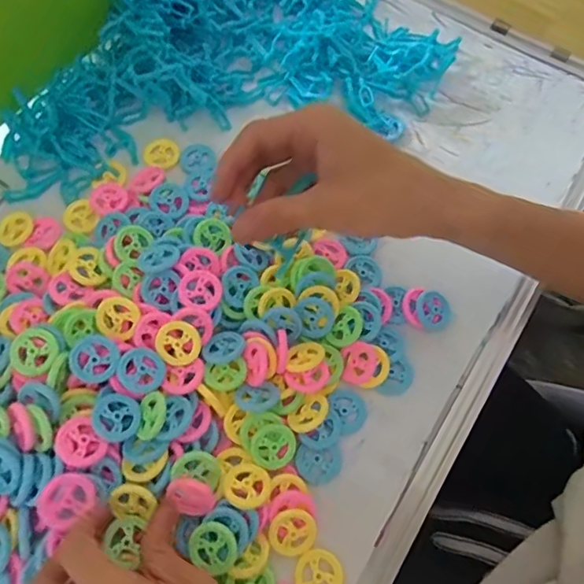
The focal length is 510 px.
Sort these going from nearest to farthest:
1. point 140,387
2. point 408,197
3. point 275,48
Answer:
point 408,197, point 140,387, point 275,48

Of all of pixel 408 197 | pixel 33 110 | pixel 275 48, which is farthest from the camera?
pixel 275 48

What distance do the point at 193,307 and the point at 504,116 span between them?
32.7cm

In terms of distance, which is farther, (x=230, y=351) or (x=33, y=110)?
(x=33, y=110)

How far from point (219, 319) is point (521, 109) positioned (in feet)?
1.088

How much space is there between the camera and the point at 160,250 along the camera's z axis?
36.4 cm

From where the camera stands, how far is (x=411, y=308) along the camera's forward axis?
0.378 meters

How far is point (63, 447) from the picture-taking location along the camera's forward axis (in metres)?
0.303

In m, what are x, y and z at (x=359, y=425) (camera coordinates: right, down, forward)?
(0.046, 0.091, 0.348)

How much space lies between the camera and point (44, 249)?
388mm

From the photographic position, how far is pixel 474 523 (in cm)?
44.5

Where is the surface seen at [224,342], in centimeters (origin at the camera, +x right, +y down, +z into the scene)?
(-4.6, 3.5, 35.2)

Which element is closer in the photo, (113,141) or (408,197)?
(408,197)

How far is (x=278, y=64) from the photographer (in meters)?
0.459

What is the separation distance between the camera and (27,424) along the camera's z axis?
1.002 ft

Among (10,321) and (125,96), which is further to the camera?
(125,96)

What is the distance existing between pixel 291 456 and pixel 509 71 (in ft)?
1.327

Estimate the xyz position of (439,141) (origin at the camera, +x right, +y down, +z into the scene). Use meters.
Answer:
(0.130, -0.133, 0.448)

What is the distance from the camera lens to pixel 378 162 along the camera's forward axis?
26.0 cm

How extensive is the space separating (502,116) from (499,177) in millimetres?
60

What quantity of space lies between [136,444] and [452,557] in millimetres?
306

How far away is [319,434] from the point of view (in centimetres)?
34.0

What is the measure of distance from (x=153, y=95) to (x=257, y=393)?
273 millimetres
